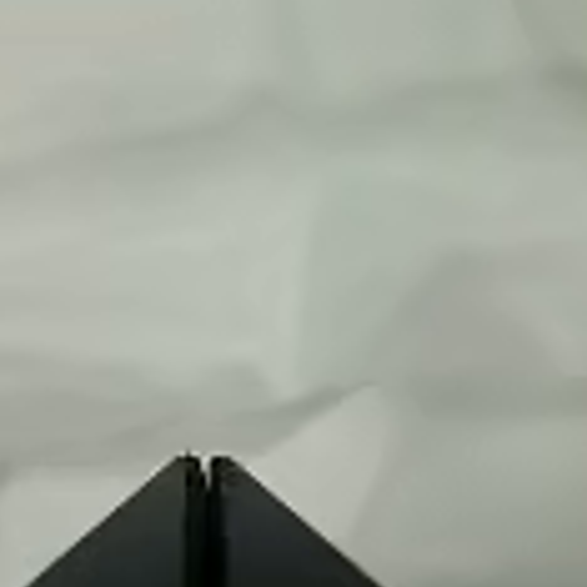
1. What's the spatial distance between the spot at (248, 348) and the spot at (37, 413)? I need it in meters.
0.057 m.
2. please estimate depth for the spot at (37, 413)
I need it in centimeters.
26.9 cm.
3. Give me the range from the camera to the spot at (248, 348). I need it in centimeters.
29.9 cm.
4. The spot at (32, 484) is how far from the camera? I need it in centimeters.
26.9 cm.
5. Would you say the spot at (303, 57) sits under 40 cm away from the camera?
Yes.
